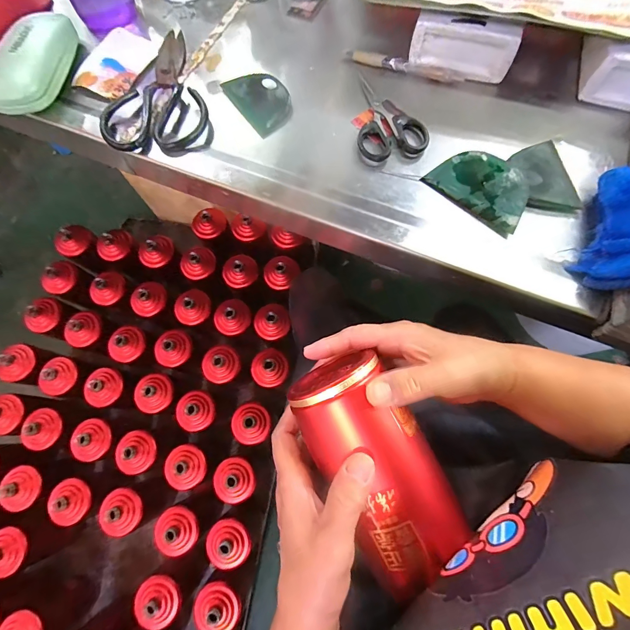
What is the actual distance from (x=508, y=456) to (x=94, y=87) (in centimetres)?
56.5

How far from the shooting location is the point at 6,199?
1.136m

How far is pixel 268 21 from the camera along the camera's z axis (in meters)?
0.445

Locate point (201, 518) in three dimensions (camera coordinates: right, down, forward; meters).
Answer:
(-0.270, 0.485, 0.819)

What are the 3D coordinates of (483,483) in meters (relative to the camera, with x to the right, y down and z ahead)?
(0.139, 0.139, 0.283)

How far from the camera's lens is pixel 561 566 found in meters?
0.171

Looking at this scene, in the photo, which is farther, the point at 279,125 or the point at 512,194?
the point at 279,125

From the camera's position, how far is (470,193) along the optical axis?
1.070 ft

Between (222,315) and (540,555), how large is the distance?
655 mm

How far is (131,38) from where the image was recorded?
411 mm

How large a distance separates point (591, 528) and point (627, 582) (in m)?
0.026

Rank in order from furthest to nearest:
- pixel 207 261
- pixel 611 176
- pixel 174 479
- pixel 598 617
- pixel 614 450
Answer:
1. pixel 207 261
2. pixel 174 479
3. pixel 611 176
4. pixel 614 450
5. pixel 598 617

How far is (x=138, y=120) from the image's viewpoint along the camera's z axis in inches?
14.54

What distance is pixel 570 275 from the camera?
299 mm

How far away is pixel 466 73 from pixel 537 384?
34.7cm

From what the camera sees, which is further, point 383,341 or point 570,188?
point 570,188

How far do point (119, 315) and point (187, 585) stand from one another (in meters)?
0.626

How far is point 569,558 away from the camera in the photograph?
0.172 metres

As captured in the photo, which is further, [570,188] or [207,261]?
[207,261]

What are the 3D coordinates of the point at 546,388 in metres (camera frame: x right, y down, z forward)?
(0.160, 0.050, 0.236)

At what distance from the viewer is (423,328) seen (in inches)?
10.09

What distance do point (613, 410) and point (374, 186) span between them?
261mm

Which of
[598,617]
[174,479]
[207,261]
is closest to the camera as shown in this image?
[598,617]
